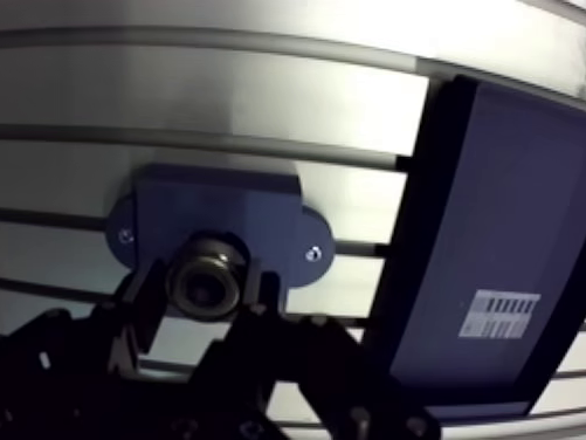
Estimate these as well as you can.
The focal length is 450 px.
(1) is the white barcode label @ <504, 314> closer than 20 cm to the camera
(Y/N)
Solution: N.
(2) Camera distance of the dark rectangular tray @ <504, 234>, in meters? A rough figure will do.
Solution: Roughly 0.23 m.
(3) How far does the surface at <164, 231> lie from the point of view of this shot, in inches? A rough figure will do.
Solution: Roughly 8 in.
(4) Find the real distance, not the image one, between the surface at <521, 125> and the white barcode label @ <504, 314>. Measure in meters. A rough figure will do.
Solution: Roughly 0.12 m.
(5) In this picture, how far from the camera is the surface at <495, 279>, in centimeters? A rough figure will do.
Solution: Roughly 24 cm.
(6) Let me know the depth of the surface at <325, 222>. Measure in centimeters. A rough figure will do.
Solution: Roughly 22 cm.
